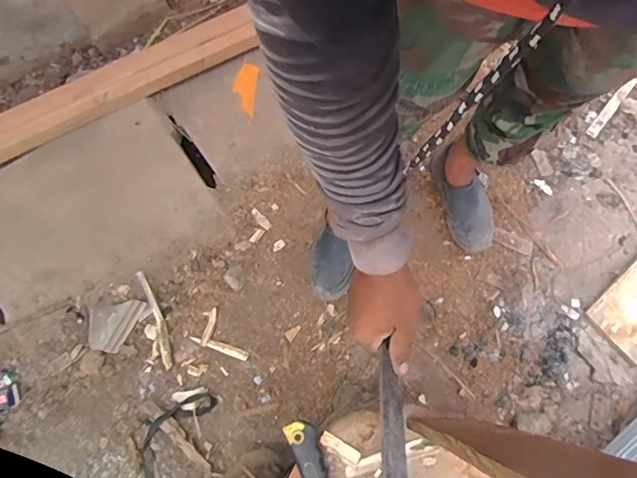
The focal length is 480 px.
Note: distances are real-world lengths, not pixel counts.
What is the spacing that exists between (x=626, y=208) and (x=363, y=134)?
1040 mm

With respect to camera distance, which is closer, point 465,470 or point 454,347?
point 465,470

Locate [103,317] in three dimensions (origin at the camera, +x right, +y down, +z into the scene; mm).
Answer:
(-509, 187, 1189)

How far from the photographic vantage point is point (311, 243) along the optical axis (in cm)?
120.0

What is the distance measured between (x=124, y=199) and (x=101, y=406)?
19.94 inches

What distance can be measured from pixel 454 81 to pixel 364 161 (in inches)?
11.15

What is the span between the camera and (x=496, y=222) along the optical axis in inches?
46.01

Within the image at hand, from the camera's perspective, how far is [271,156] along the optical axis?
1.307 meters

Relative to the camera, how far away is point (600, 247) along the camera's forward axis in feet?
3.710

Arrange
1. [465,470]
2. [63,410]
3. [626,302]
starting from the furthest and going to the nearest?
[63,410], [626,302], [465,470]

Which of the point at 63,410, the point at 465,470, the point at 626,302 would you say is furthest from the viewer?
the point at 63,410

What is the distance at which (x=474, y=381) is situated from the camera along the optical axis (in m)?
1.081

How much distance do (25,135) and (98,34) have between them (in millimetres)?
345

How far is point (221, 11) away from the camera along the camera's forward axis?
4.564 ft

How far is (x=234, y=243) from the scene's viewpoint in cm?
124.8

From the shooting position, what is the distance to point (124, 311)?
1.200 meters

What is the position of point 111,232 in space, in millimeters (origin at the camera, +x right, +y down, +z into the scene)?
(-522, -16, 1268)

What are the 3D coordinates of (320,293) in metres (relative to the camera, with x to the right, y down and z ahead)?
(0.007, 0.123, 1.096)

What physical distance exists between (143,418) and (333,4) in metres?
1.028

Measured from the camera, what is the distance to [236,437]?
3.533 feet

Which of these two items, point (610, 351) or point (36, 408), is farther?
point (36, 408)

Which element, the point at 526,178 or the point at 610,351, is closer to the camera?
the point at 610,351

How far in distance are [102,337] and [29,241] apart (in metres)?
0.326
